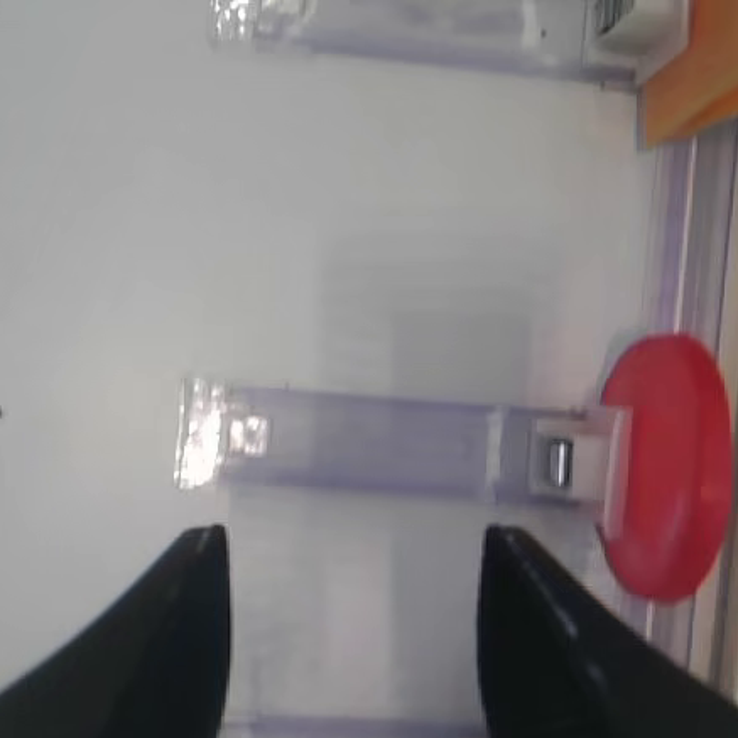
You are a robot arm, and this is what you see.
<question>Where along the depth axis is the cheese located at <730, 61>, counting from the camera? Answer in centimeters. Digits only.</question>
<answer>23.6</answer>
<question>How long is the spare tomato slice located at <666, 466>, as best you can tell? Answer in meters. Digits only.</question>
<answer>0.079</answer>
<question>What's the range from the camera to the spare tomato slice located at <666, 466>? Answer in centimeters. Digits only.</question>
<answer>23.9</answer>
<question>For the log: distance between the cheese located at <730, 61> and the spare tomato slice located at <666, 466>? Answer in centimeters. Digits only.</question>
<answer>11.6</answer>
